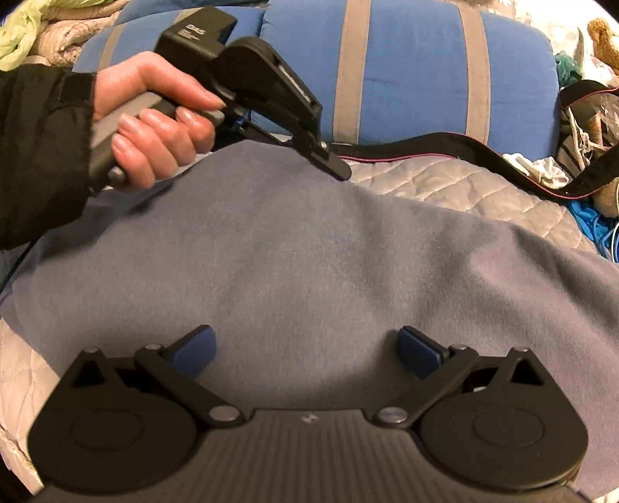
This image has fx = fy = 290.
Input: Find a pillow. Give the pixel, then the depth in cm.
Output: (x=406, y=70), 37.3 cm
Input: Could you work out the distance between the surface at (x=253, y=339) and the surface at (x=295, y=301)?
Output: 3.1 cm.
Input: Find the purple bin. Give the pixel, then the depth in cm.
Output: The camera can't see the purple bin from here.
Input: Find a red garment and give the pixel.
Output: I don't see any red garment in this image.
